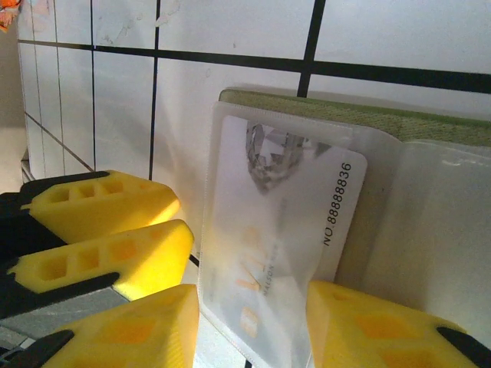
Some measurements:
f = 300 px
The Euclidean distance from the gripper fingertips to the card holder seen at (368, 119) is 6 centimeters.
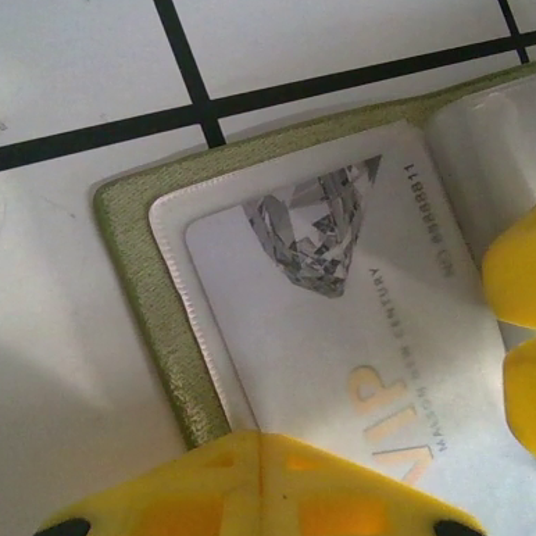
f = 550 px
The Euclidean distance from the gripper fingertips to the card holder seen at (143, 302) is 3 centimeters.
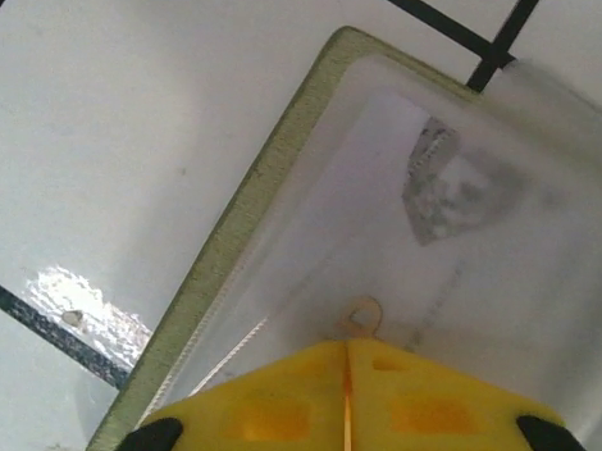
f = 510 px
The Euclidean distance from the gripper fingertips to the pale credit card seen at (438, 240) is 3 centimeters.
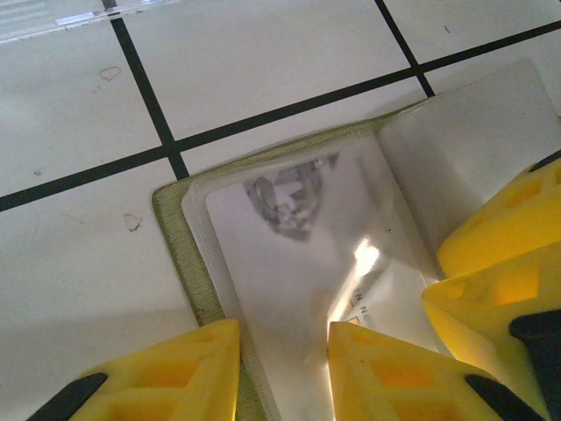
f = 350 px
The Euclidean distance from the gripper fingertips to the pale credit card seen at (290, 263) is 2 centimeters.
